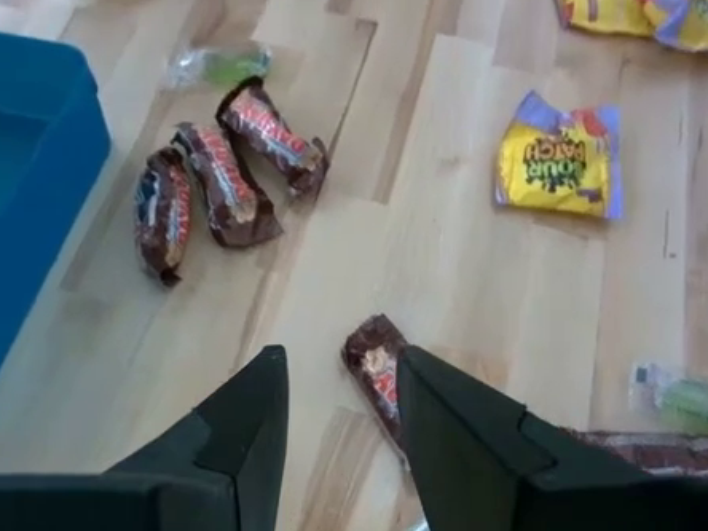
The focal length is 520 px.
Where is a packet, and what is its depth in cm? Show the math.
Location: (558, 166)
Endpoints: (501, 146), (620, 161)
Apparent size = sqrt((620 - 501)^2 + (161 - 146)^2) = 120 px
Physical size: about 7.1 cm
Distance from the camera = focal length * physical size / apparent size = 520 * 7.1 / 120 = 30.8 cm
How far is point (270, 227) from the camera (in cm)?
31.2
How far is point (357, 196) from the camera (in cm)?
32.6
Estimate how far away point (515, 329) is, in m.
0.29
